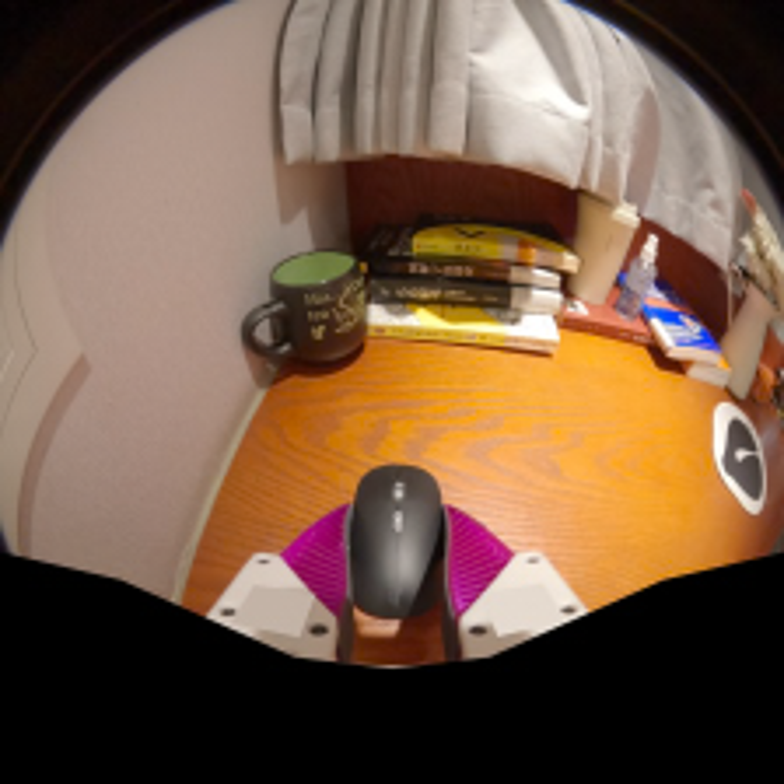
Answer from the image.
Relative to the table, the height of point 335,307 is 7.4 centimeters.
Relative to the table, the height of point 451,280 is 5.6 centimeters.
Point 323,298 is 8.6 centimeters above the table.
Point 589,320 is 2.2 centimeters above the table.
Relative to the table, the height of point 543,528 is 0.0 centimeters.
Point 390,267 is 6.2 centimeters above the table.
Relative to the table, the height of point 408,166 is 16.5 centimeters.
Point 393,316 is 2.2 centimeters above the table.
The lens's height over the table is 20.7 centimeters.
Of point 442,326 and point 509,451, point 509,451 is lower.
